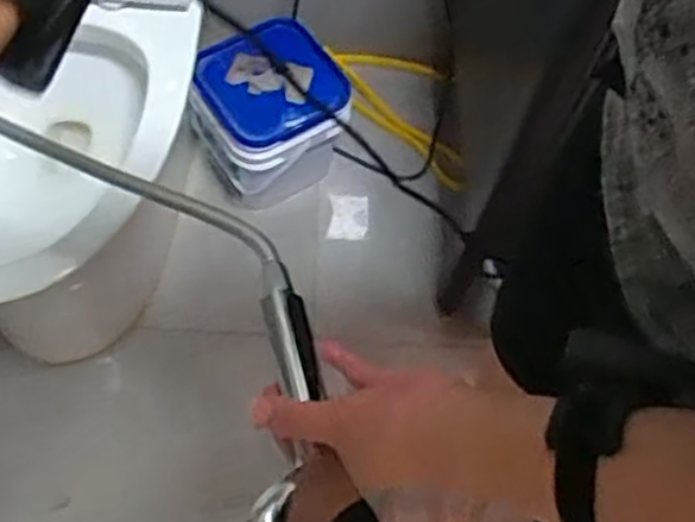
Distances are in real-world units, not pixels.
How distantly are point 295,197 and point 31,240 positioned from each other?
645 millimetres

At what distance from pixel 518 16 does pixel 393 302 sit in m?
0.65

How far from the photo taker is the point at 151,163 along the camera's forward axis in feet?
4.11

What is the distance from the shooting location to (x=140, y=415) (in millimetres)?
1326

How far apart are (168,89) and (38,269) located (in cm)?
38.5

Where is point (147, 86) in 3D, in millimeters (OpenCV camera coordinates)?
(-294, -256, 1221)

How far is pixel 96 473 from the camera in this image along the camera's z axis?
4.172ft

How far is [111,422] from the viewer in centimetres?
130.8

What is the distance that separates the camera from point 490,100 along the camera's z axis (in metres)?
1.56

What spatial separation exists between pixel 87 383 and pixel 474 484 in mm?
948

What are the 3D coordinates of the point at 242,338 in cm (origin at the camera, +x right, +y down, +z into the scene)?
(-17.2, 12.2, 139.6)

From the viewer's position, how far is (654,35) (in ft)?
0.93

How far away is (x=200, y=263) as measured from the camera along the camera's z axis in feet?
4.54

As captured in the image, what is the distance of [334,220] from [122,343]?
46.5cm

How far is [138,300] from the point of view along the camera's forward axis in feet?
4.46

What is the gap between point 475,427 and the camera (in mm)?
490

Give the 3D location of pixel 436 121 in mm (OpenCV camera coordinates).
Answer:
(166, -265, 1629)

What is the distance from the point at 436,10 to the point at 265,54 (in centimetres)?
42.0
